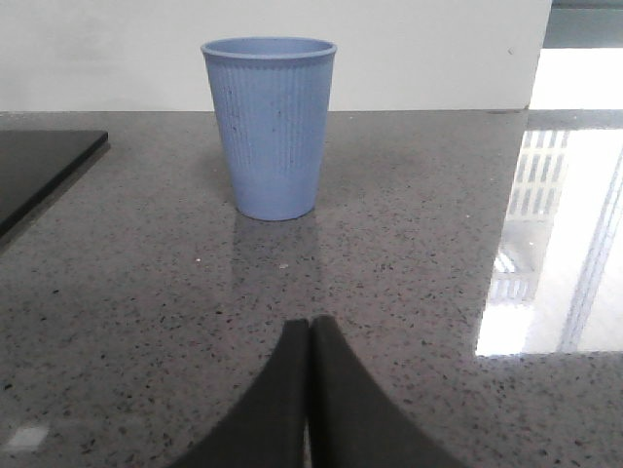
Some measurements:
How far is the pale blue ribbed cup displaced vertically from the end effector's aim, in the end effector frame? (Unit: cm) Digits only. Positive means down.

-2.4

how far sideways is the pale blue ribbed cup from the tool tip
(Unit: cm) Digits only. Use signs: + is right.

-2.6

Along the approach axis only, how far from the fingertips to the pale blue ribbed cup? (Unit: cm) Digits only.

18.5

